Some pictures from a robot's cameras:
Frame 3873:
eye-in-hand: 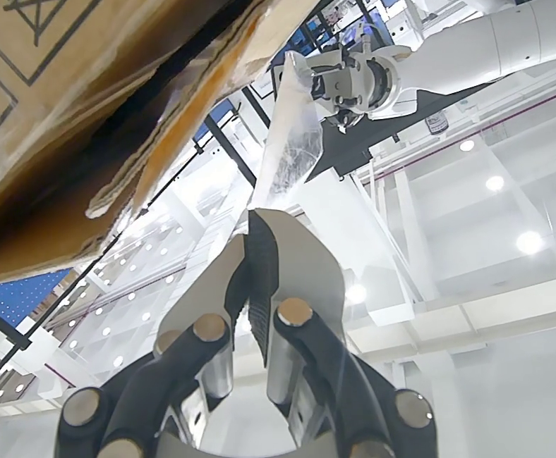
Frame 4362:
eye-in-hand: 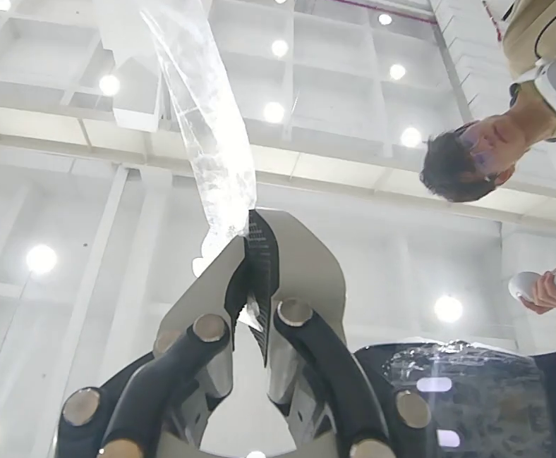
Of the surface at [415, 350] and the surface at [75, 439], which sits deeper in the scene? It would be the surface at [415, 350].
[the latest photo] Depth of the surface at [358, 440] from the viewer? 6.2 cm, roughly.
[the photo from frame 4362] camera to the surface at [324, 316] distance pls I'd estimate 8.9 cm.
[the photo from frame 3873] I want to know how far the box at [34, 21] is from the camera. Approximately 6.2 cm.
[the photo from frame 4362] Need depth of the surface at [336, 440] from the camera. Estimated at 6.3 cm.
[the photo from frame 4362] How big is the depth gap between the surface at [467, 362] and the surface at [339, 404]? The gap is 30.0 cm.
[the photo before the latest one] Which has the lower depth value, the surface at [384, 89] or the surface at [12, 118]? Looks like the surface at [12, 118].
